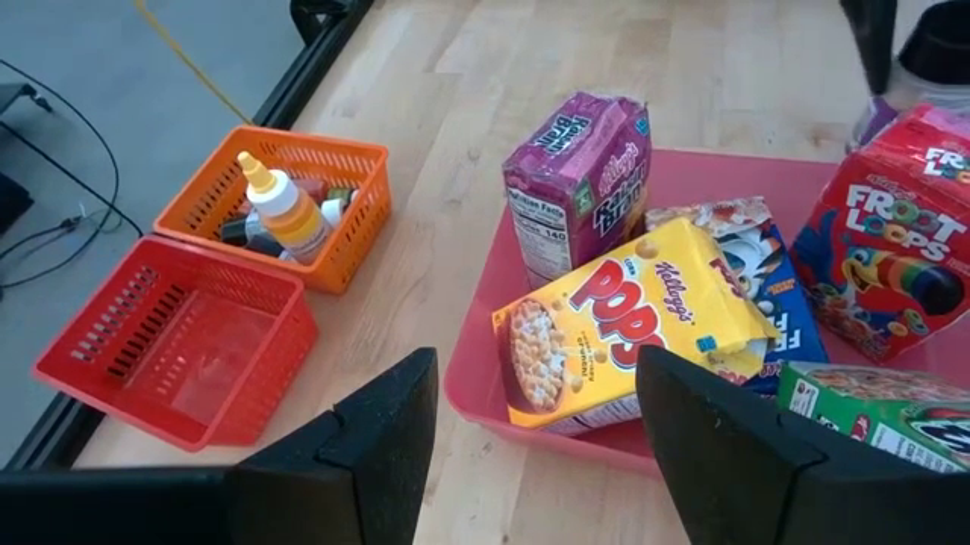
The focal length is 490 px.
What depth would a depth sensor at the camera report for the pink tray, in cm?
Answer:
Maybe 30.6 cm.
I want to know how far the red box at <881, 249> is from the yellow box at <655, 294>. (Unit: cm)
Answer:
Close to 10.5 cm.
the purple box at <578, 171>, width
(Unit: cm)
Answer:
About 7.8 cm, judging by the image.
